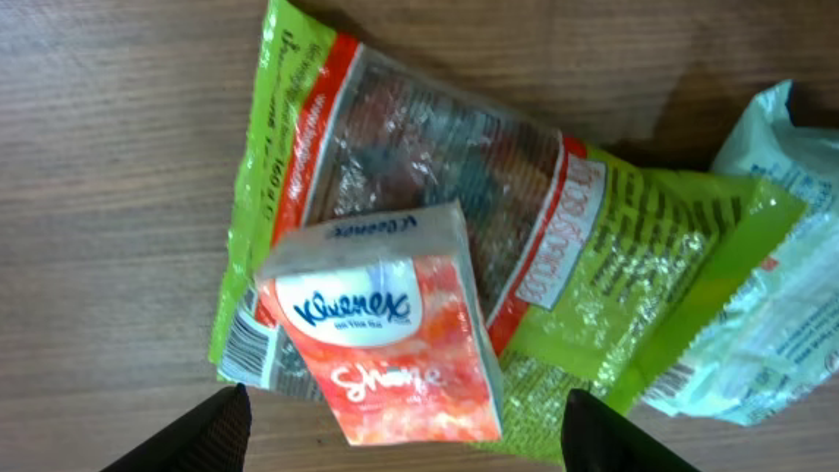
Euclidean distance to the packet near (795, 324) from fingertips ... 14.0 cm.
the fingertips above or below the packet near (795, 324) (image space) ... Below.
